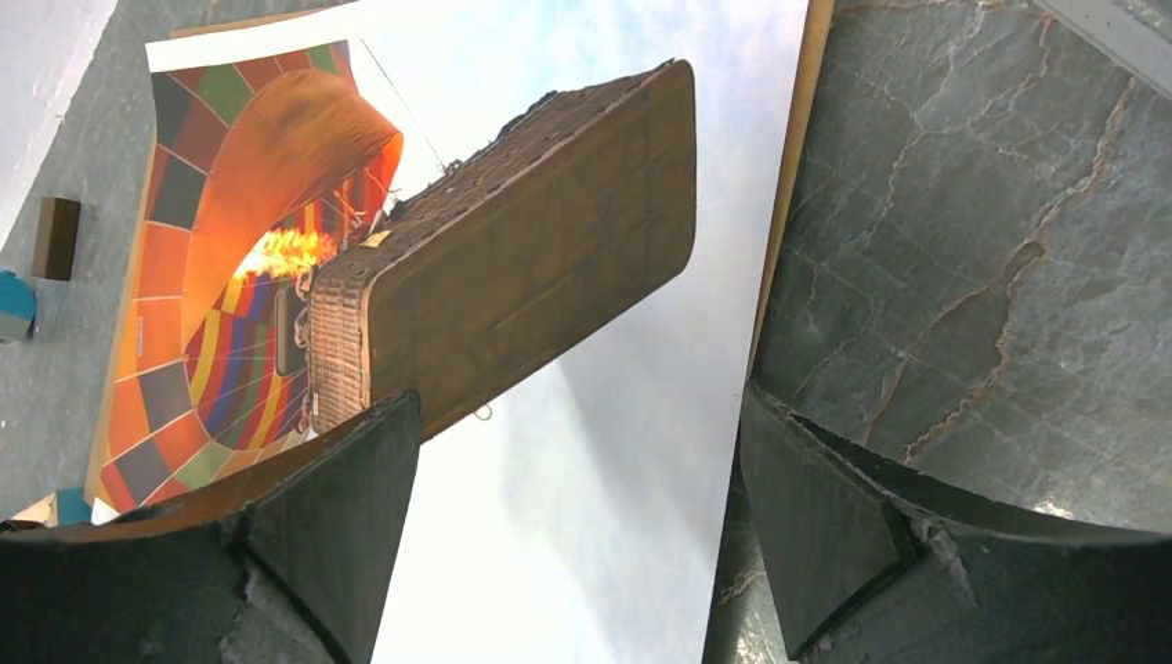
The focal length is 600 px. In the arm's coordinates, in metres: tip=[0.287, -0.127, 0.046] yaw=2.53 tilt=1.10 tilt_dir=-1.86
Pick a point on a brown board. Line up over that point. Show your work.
Brown board: pixel (781, 202)
Where the gripper would land: (640, 402)
Error right in the picture ≈ 0.044 m
Error up in the picture ≈ 0.054 m
Picture right, in the arm's axes = (cos(yaw), sin(yaw)) = (cos(2.53), sin(2.53)) = (-0.819, 0.574)
Picture up, in the arm's axes = (-sin(yaw), cos(yaw)) = (-0.574, -0.819)
Move = error right * picture right + error up * picture up = 0.044 * (-0.819, 0.574) + 0.054 * (-0.574, -0.819) = (-0.067, -0.019) m
Target = tip + move = (0.287, -0.127) + (-0.067, -0.019) = (0.220, -0.146) m
Length of the move = sqrt((-0.067)^2 + (-0.019)^2) = 0.070 m
Lined up already (within 0.02 m)? 0.070 >= 0.02, so no
